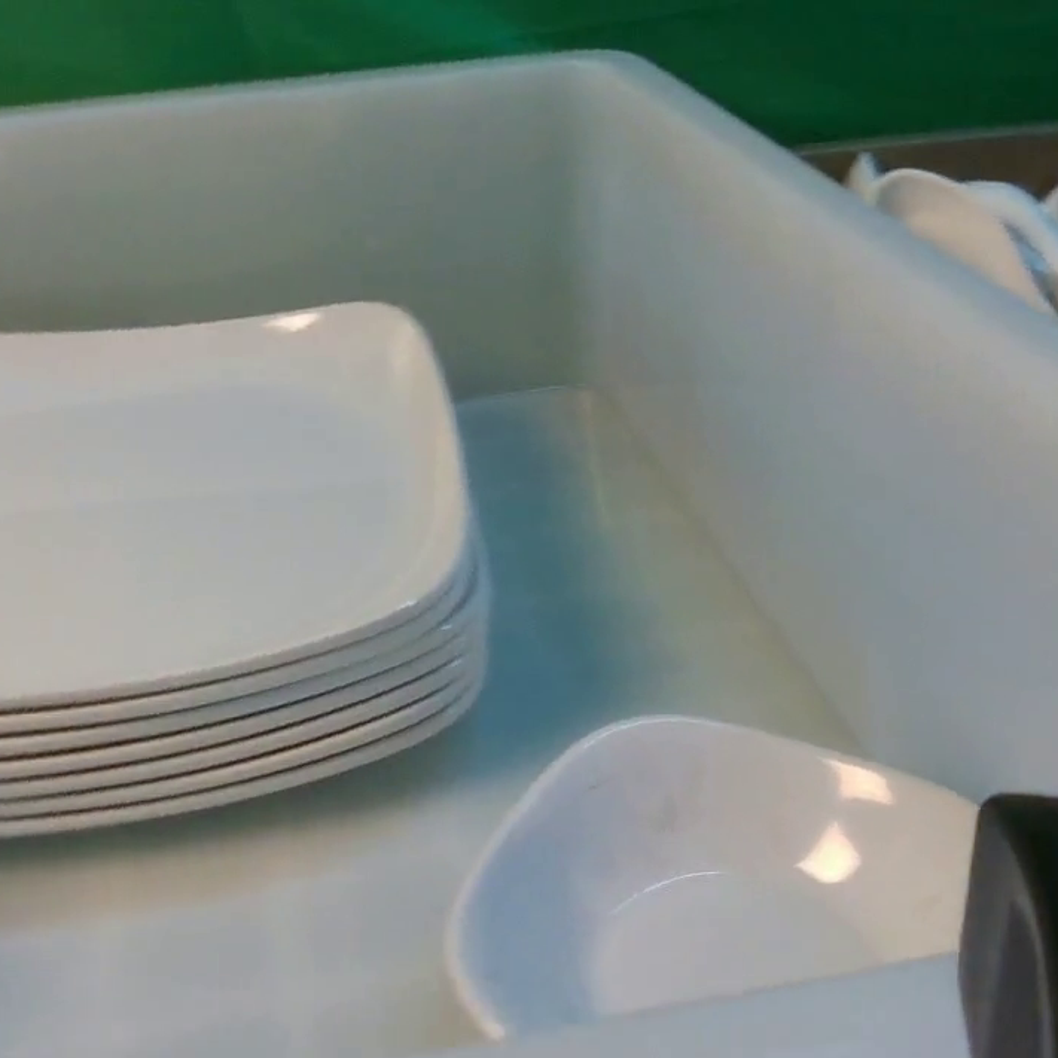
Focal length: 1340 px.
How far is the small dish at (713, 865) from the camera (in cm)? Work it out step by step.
Actual size ≈ 13.0 cm
Edge pixels: (458, 899), (970, 802)
Size in pixels = √((970 − 458)² + (899 − 802)²) = 521 px
Distance = focal length × actual size / size in pixels = 1340 × 13.0 / 521 = 33.4 cm
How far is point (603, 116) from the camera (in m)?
0.55
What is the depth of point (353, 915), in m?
0.35
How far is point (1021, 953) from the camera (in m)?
0.10
